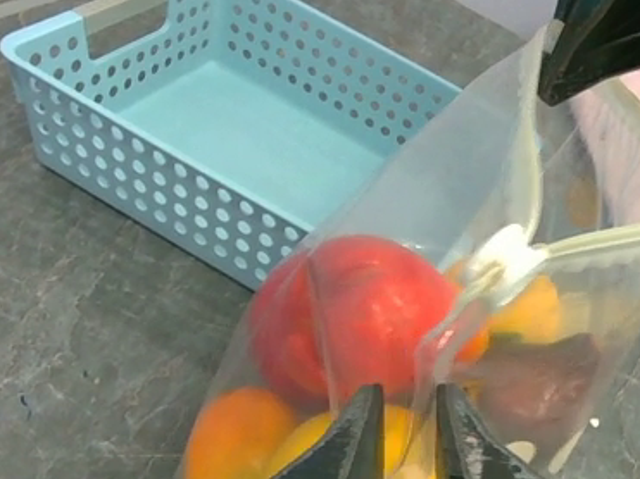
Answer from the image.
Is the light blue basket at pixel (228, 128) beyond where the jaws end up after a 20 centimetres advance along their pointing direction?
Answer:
Yep
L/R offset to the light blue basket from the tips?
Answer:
14.2 centimetres left
